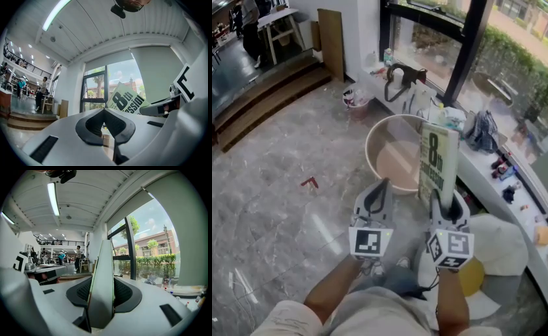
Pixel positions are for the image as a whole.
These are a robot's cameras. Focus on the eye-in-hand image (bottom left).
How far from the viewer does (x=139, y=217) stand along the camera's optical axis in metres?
0.784

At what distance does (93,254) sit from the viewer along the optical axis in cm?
281.7

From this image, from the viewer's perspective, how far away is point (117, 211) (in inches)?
50.28

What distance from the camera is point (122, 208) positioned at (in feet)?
3.463

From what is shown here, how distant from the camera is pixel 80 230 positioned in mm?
2519

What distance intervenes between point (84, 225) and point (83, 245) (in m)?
5.356

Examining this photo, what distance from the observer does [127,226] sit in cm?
106.5

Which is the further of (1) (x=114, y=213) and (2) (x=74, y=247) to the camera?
(2) (x=74, y=247)

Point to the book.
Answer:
(103, 261)

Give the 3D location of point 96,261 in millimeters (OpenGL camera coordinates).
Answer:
(-355, -426, -2312)

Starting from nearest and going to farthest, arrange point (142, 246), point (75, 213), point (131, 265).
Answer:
point (142, 246)
point (131, 265)
point (75, 213)

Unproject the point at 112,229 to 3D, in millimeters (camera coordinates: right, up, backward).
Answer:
(340, 871, -1763)

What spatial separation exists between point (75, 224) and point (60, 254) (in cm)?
316.7

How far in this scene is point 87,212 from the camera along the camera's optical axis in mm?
1608

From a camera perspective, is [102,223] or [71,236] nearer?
[102,223]

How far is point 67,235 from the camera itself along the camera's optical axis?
242.94 inches

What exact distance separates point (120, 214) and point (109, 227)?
2.097ft

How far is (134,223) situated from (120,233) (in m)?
0.513
